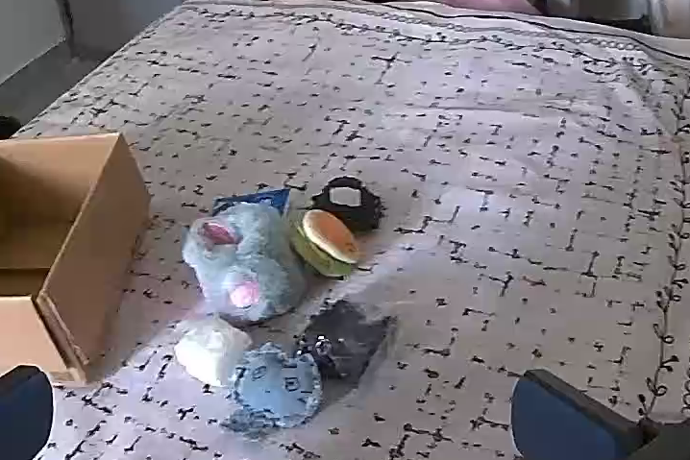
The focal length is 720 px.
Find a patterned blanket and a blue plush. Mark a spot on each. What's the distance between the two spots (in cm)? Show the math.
Patterned blanket: at (554, 171), depth ≈ 60.8 cm
Blue plush: at (239, 254), depth ≈ 49.8 cm
Gap across the image ≈ 28.1 cm
Depth gap = 60.8 - 49.8 = 11.0 cm
Distance = √(gap across the image² + depth gap²) = √(28.1² + 11.0²) = 30.2 cm
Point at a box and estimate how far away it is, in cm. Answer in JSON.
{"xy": [10, 271], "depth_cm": 61.9}
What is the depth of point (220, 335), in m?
0.48
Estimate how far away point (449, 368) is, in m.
0.46
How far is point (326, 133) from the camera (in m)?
0.72
